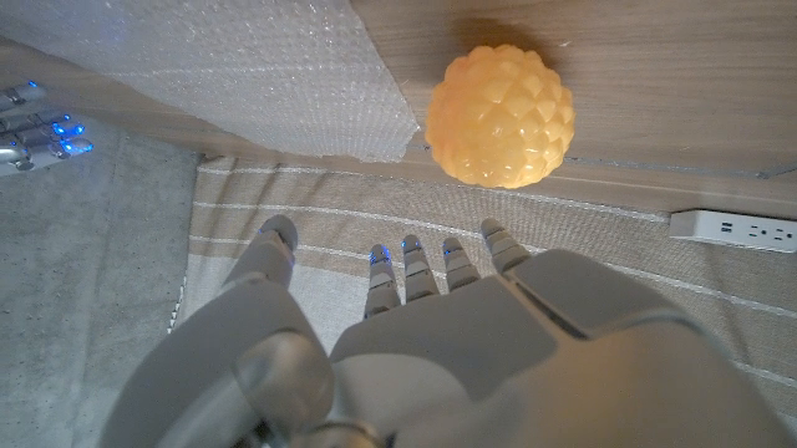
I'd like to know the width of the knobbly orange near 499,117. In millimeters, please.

About 98 mm

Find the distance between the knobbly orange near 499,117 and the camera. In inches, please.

About 6.3 in

